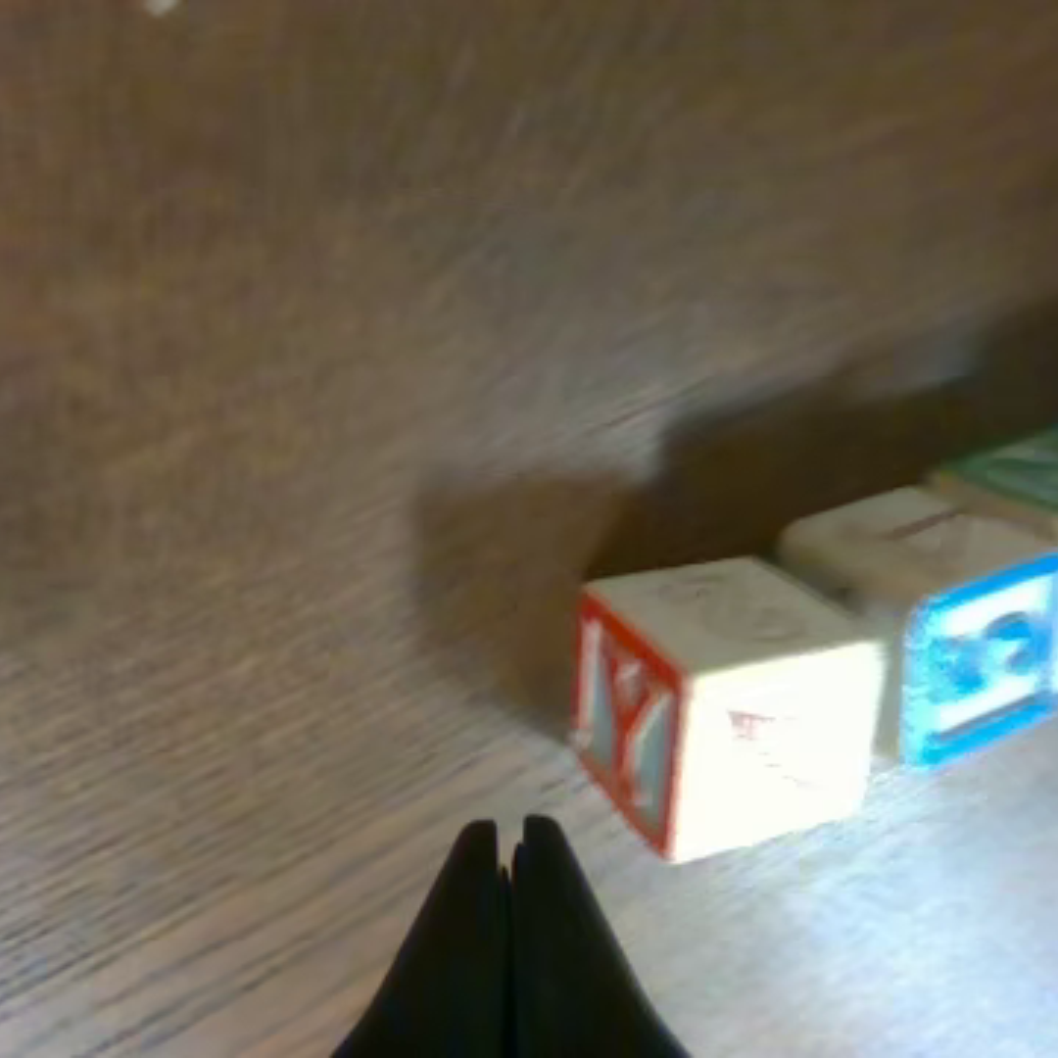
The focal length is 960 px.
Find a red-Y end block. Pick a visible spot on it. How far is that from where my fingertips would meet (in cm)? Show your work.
Where the fingertips would meet: at (510, 869), depth ≈ 9.5 cm
Red-Y end block: at (733, 706), depth ≈ 12.7 cm
Ahead = object depth − fingertip depth = 12.7 − 9.5 = 3.2 cm
Right of the fingertips ≈ 2.9 cm
Down from the fingertips ≈ -1.0 cm
Straight-line distance = √(ahead² + right² + down²) = √(3.2² + 2.9² + (-1.0)²) = 4.4 cm
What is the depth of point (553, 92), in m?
0.120
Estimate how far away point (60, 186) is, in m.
0.102
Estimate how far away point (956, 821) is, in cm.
20.5
